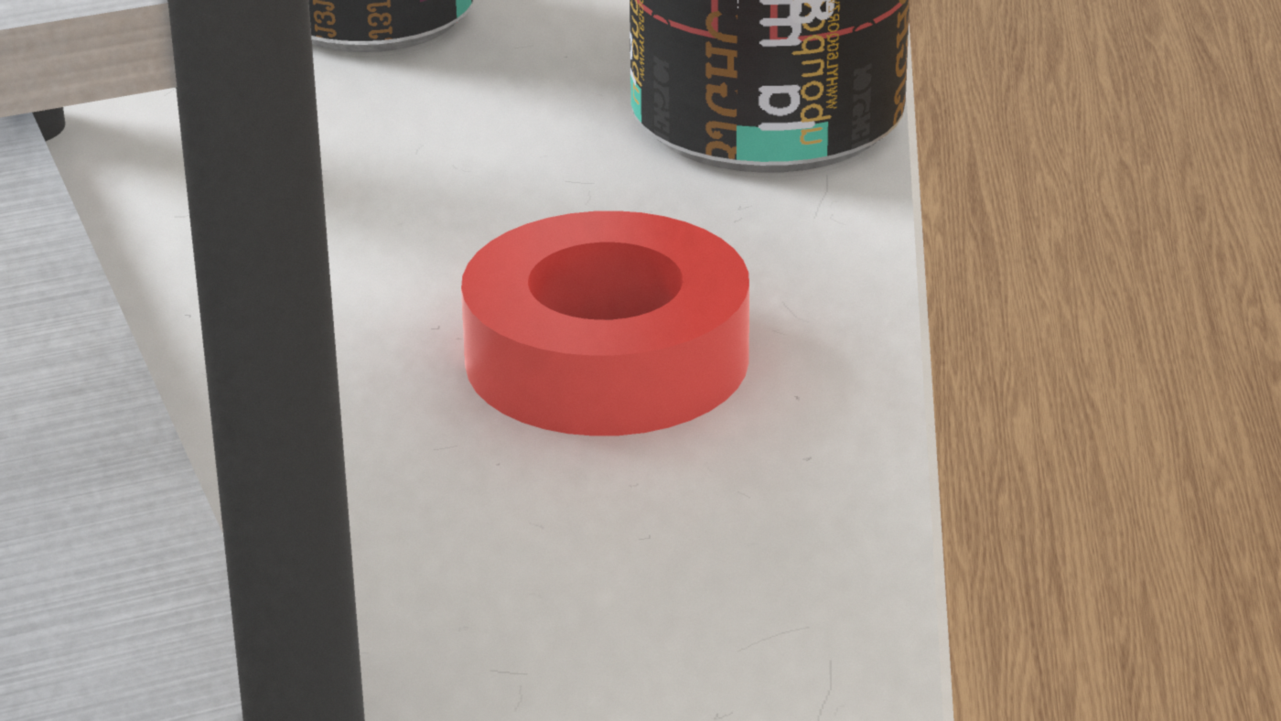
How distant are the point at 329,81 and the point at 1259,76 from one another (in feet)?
5.90

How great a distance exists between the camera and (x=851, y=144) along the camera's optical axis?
67.8cm

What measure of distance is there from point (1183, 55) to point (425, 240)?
1880 millimetres

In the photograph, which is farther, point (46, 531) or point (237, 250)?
point (46, 531)

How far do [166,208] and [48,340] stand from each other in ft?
0.27

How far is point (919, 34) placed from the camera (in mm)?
2492

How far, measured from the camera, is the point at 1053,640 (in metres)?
1.76

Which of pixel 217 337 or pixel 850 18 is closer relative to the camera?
pixel 217 337

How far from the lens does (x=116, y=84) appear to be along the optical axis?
1.381 ft

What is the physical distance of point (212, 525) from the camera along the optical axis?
0.54m

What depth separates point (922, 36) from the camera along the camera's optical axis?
2.49 metres

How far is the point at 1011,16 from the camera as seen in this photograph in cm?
252.1

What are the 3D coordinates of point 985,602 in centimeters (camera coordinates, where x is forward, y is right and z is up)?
(179.9, 21.3, -14.9)

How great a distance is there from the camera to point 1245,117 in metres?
2.35

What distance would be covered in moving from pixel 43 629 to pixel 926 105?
191.4cm

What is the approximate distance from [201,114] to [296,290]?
0.105 ft

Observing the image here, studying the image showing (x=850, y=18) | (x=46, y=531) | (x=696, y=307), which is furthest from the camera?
(x=850, y=18)

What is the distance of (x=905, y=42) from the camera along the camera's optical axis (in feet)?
2.25

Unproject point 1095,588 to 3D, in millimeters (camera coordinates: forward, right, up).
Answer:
(1810, 283, -142)

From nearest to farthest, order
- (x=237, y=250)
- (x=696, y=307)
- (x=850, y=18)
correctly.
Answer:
(x=237, y=250) → (x=696, y=307) → (x=850, y=18)

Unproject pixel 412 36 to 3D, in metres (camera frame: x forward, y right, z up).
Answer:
(0.734, -0.058, 0.082)

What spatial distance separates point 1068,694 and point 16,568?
1.26 meters
